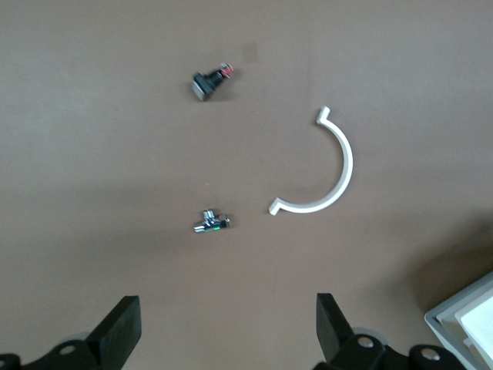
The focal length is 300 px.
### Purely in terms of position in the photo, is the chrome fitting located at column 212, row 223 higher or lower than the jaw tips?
higher

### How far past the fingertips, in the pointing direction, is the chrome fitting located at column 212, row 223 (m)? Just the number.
0.338

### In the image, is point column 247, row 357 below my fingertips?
yes

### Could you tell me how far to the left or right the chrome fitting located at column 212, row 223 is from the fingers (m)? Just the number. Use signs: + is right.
-0.052

